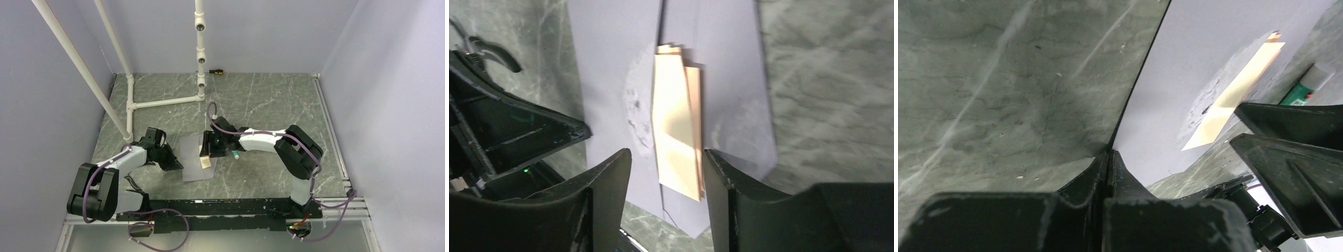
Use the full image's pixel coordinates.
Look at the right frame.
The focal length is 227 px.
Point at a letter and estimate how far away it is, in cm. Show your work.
Location: (1233, 94)
Endpoints: (1194, 147), (1277, 34)
Apparent size = √((1277 - 1194)² + (147 - 34)²) = 140 px
True size ≈ 11.6 cm
Depth = focal length · true size / apparent size = 227 · 11.6 / 140 = 18.8 cm
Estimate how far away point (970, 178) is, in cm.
10.9
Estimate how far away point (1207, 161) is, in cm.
29.3
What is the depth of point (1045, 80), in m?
0.09
